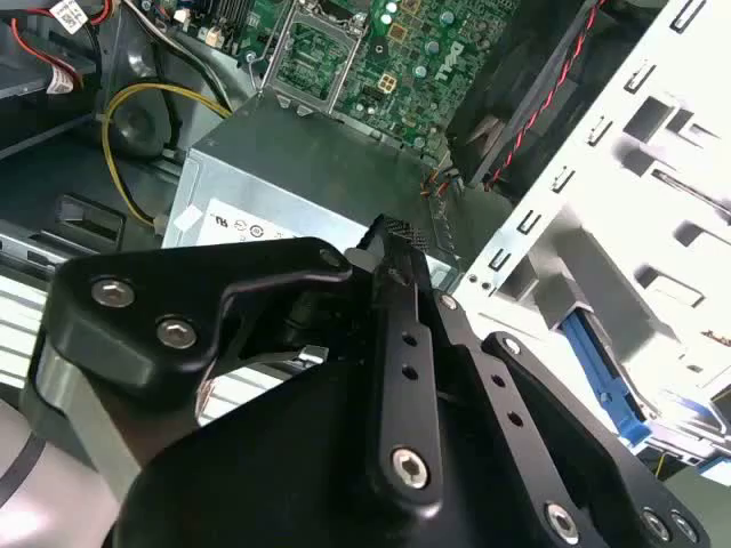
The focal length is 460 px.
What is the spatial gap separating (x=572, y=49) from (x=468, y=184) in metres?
0.07

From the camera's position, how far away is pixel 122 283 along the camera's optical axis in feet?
0.25

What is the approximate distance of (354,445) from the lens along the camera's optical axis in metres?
0.07

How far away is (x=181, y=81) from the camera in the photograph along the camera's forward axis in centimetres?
32.5

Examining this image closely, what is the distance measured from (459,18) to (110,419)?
1.012 ft

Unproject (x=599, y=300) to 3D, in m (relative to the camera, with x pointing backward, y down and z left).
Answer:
(-0.318, 0.020, -0.166)

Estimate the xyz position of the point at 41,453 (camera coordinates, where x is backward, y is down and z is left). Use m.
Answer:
(-0.423, 0.172, 0.304)

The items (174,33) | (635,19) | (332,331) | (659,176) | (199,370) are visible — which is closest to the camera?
(199,370)

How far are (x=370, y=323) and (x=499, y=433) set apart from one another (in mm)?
35

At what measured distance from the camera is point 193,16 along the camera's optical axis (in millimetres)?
285

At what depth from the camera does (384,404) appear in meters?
0.07

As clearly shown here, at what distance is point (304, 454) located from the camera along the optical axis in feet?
0.22

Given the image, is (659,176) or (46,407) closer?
(46,407)

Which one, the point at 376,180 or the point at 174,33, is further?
the point at 174,33

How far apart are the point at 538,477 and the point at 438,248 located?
0.17 metres

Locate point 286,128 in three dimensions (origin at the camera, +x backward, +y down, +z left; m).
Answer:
(-0.273, -0.087, 0.047)

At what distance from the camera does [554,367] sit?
0.47 m

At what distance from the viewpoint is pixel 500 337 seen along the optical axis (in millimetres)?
116

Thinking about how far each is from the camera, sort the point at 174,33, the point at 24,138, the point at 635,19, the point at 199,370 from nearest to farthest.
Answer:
the point at 199,370, the point at 635,19, the point at 24,138, the point at 174,33

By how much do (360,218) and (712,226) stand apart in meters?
0.32

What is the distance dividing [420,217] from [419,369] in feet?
0.60

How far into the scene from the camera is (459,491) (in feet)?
0.23
